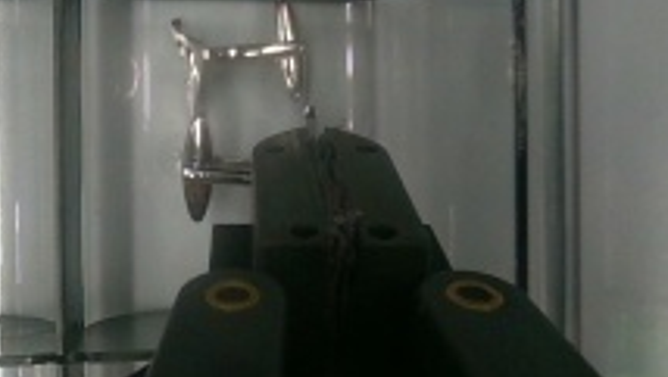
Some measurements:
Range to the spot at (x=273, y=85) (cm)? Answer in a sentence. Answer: I'd say 12.3 centimeters.
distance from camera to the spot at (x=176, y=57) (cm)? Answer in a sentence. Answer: It's 11.8 centimeters away.
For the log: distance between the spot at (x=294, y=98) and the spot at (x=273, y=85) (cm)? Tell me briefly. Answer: 0.5 centimeters or so.
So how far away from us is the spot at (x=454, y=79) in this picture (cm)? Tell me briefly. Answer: About 13.1 centimeters from the camera.
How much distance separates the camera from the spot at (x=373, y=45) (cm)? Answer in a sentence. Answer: It's 12.7 centimeters away.
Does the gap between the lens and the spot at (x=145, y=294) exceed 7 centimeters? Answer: yep
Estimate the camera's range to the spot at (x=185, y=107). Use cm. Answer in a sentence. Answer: That's 11.9 centimeters.
